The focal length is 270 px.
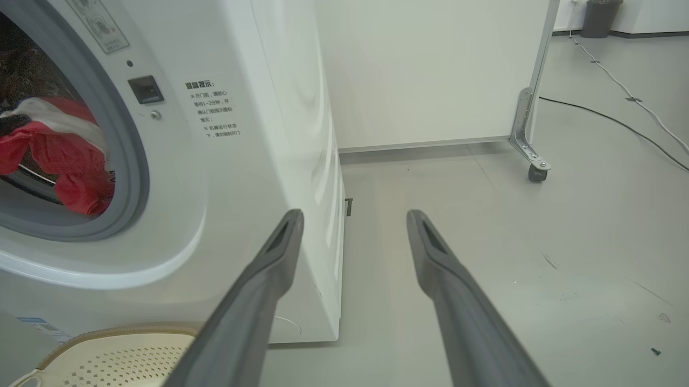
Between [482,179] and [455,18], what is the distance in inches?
17.68

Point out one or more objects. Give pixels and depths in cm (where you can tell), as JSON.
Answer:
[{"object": "small dark latch socket", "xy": [145, 88], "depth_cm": 21.0}, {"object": "blue label", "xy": [37, 324]}]

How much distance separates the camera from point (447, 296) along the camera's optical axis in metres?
0.07

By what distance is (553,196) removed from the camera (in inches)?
27.87

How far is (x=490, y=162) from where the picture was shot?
0.87 meters

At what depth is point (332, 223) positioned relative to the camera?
51.2 centimetres

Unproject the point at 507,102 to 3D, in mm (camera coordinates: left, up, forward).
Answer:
(-492, 271, 788)

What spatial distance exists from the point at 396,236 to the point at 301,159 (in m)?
0.42

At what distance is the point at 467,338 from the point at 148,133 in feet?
0.92

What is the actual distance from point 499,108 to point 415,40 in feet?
1.10

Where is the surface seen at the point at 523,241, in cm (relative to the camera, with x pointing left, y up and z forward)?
(-41.4, -11.3, 60.5)

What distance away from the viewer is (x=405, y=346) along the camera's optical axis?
1.483 feet

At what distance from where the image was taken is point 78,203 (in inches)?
12.97

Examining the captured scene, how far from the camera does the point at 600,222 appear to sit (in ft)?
2.01

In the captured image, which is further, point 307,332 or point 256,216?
point 307,332

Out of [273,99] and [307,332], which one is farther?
[307,332]

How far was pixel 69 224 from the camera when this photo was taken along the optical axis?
12.45 inches

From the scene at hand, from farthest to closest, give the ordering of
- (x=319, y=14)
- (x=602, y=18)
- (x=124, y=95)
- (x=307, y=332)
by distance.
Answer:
(x=602, y=18), (x=319, y=14), (x=307, y=332), (x=124, y=95)
